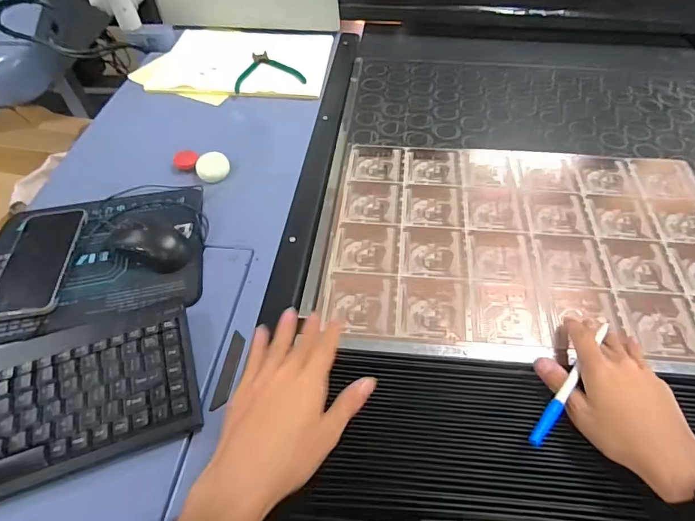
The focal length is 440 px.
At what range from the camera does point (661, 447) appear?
32.6 cm

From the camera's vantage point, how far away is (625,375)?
0.366 meters

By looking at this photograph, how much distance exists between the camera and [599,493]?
37.0 centimetres

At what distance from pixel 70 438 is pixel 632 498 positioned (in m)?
0.488

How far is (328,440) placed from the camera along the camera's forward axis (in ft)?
1.112

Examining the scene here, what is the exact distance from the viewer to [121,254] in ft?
1.835

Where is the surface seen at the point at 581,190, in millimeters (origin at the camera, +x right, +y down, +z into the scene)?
(337, -101, 609)

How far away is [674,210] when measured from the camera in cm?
57.4

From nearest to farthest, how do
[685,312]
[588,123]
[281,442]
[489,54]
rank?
[281,442], [685,312], [588,123], [489,54]

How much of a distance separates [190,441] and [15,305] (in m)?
0.269

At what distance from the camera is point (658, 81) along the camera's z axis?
2.537 ft

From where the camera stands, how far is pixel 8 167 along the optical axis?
125.0 centimetres

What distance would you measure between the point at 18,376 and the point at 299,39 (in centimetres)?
77.0

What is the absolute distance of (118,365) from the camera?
44.2 centimetres

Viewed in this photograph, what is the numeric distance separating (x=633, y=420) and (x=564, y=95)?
619 millimetres

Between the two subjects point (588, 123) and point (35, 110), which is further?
point (35, 110)

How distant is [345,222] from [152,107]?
435 millimetres

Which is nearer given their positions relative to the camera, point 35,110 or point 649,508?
point 649,508

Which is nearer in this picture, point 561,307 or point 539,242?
point 561,307

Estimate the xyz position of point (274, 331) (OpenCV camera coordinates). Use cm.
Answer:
(-6.8, 6.7, 41.9)

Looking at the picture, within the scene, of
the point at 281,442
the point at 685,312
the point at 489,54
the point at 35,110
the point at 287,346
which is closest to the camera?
the point at 281,442

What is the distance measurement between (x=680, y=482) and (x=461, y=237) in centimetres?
33.3

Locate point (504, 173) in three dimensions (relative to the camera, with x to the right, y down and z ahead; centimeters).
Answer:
(23.1, -12.8, 63.1)
